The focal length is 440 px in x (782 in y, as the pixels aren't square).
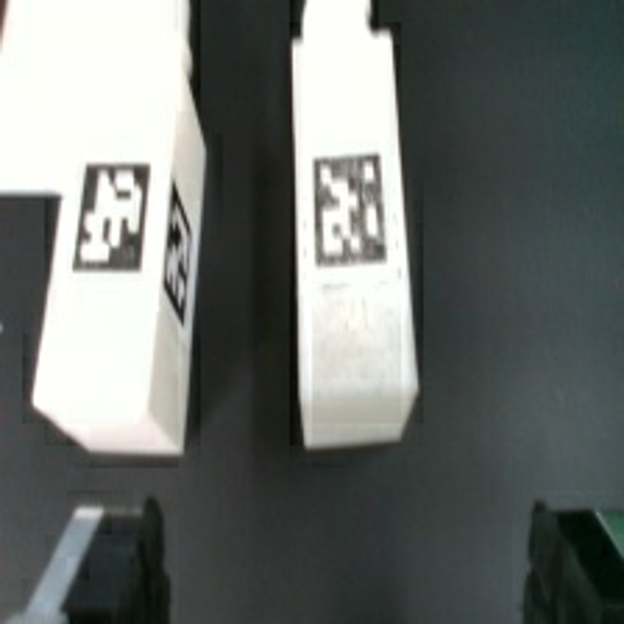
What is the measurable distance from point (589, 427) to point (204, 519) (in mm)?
119

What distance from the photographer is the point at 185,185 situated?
136 millimetres

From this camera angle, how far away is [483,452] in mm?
136

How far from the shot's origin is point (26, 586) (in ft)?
0.42

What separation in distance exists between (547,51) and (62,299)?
0.556ft

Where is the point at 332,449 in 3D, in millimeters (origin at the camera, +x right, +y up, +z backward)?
(5, -25, -136)

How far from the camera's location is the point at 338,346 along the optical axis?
111 millimetres

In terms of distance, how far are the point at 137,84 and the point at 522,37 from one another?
13.7 cm

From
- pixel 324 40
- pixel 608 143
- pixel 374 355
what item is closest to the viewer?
pixel 374 355

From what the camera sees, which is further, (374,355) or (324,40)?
(324,40)

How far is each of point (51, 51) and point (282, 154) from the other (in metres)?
0.09

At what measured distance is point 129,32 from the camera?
0.14m

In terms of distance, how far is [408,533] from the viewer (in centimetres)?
13.1

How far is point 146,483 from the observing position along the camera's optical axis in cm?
13.5

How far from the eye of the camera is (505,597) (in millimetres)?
127

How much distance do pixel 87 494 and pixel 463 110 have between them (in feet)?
0.48

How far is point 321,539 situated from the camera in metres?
0.13

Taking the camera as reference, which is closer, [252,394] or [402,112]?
[252,394]

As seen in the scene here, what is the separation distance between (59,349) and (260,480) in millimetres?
58

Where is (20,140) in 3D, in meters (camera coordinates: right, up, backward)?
(-0.106, 0.034, -0.158)

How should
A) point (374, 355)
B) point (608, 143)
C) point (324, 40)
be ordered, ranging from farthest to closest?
point (608, 143) > point (324, 40) > point (374, 355)

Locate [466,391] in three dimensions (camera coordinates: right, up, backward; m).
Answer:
(0.048, -0.015, -0.140)

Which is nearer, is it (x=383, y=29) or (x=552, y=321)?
(x=552, y=321)
